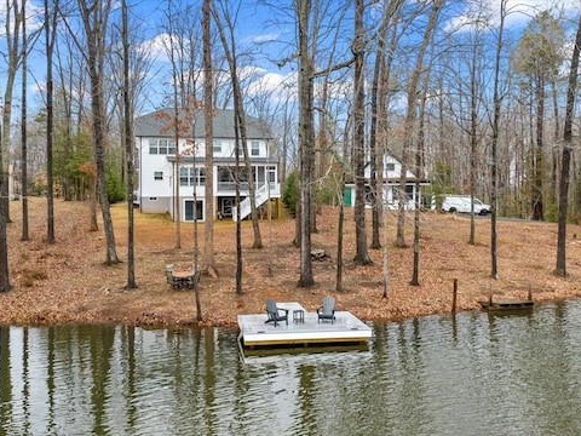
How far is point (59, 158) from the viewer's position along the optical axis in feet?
139

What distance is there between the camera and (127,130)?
18.5 m

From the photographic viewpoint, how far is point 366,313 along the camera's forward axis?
17.1 m

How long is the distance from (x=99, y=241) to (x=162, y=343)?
14.7 metres

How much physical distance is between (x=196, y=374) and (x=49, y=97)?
1920cm

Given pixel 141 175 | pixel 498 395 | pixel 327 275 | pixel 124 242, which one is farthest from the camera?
pixel 141 175

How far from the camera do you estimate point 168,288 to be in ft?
61.8

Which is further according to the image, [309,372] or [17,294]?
[17,294]

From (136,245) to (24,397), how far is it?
1706 cm

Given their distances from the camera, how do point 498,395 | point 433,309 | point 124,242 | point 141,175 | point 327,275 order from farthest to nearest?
point 141,175
point 124,242
point 327,275
point 433,309
point 498,395

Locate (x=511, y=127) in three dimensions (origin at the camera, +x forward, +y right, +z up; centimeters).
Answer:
(5187, 2180, 893)

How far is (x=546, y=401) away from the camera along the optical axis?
10396 mm

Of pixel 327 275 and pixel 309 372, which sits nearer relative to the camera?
pixel 309 372

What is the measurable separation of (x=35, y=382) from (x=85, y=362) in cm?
143

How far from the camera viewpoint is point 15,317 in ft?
52.2

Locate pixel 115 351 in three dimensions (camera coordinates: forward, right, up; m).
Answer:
(13.17, -4.63, -3.54)

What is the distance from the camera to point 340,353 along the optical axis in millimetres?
13559

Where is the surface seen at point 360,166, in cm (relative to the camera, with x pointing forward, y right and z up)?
(2226, 299, 223)

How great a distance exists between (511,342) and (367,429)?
23.2 feet

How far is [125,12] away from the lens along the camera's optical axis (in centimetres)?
1887

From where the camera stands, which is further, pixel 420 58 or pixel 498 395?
pixel 420 58

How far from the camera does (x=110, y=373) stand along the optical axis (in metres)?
11.6

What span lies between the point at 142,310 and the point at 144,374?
5.34 m
